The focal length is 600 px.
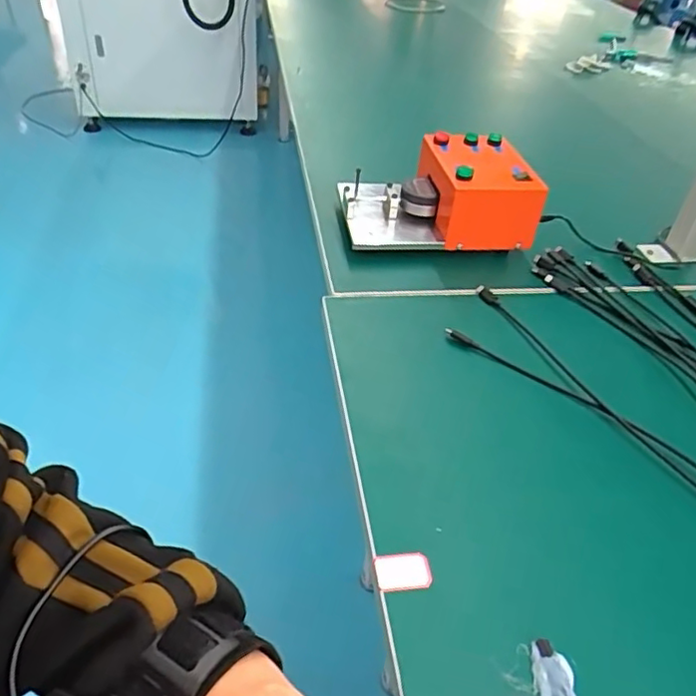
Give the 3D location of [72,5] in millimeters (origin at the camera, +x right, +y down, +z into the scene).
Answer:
(-1098, -1364, 2406)

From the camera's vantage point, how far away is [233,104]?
2543mm

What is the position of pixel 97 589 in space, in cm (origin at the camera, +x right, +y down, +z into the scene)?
(-12.2, 11.8, 29.4)

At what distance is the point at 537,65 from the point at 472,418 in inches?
44.85

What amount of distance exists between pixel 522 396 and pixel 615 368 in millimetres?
97

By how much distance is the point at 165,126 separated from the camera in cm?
258.6

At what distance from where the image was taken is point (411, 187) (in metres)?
0.704

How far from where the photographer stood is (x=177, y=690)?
26.2 cm

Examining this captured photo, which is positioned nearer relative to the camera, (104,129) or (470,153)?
(470,153)

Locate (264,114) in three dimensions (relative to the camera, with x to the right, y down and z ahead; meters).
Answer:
(-0.382, -1.073, 2.773)

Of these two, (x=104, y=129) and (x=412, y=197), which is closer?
(x=412, y=197)

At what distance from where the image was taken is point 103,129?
260.3cm

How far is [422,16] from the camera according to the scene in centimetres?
169.0

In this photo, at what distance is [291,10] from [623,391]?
2257mm

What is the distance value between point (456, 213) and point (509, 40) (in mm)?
1138

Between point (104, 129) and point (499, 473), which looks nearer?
point (499, 473)

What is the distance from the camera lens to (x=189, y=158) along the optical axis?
2591 millimetres

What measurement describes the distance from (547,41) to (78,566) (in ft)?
5.946

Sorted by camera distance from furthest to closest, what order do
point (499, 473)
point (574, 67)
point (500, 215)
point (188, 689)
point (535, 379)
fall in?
point (574, 67)
point (500, 215)
point (535, 379)
point (499, 473)
point (188, 689)

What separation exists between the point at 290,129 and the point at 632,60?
1.598 meters

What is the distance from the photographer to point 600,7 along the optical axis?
1.999 metres

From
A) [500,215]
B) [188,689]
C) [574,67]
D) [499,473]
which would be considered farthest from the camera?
[574,67]

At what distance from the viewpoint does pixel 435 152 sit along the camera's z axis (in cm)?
71.2
